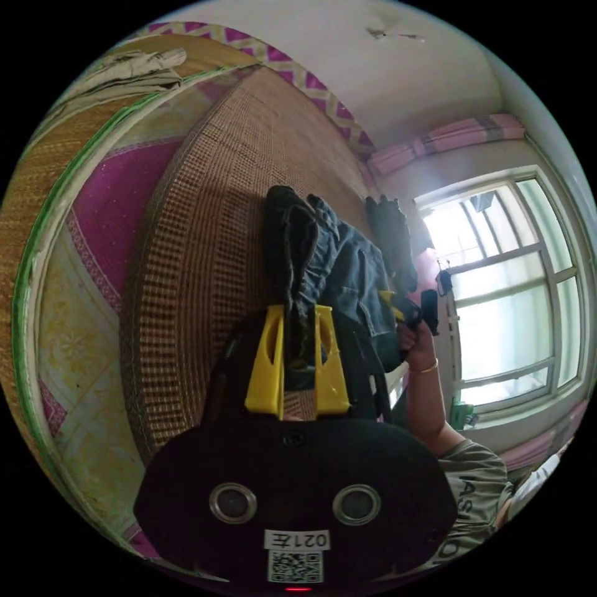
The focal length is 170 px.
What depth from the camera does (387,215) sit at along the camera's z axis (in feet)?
2.330

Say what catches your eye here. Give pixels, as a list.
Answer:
- woven mat (211, 217)
- blue jeans (348, 273)
- beige garment (137, 65)
- window (497, 292)

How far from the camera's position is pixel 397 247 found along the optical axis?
0.692 m
